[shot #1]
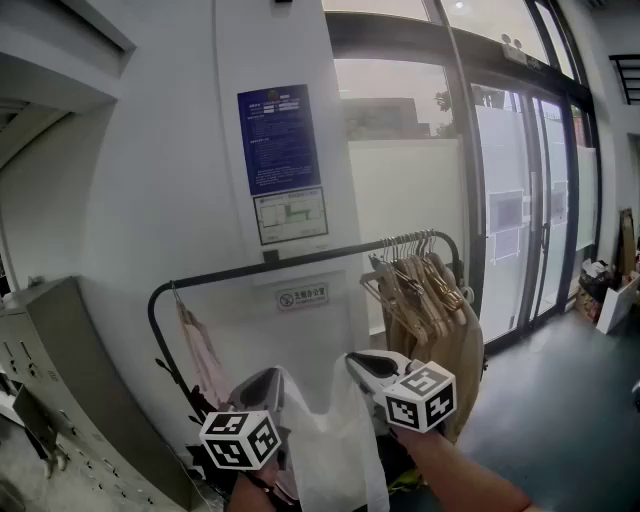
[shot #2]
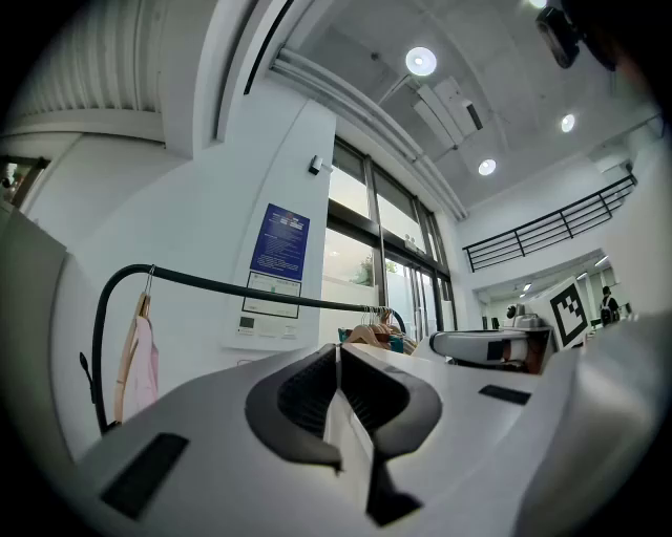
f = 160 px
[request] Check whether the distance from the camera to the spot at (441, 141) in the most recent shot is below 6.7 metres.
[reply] yes
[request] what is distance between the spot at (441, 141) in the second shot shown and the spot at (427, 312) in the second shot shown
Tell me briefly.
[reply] They're about 3.91 metres apart.
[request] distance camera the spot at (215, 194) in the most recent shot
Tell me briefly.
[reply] It's 0.75 metres away.
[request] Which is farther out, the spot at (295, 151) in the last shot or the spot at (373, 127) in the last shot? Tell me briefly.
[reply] The spot at (373, 127) in the last shot is farther.
